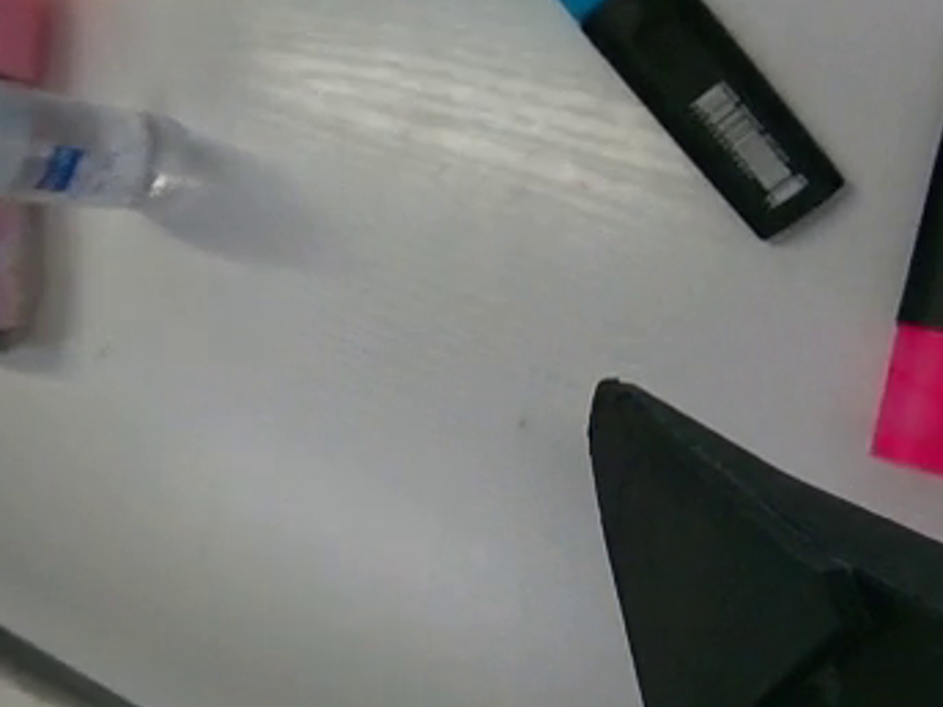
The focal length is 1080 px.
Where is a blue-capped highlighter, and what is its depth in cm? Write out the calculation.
Position in the image: (683, 61)
Edge pixels: (633, 94), (719, 21)
Size in pixels = √((719 − 633)² + (94 − 21)²) = 113 px
True size ≈ 2.7 cm
Depth = focal length × true size / size in pixels = 1080 × 2.7 / 113 = 25.8 cm
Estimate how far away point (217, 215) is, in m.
0.34
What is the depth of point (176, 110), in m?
0.35
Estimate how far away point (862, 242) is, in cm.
26.0
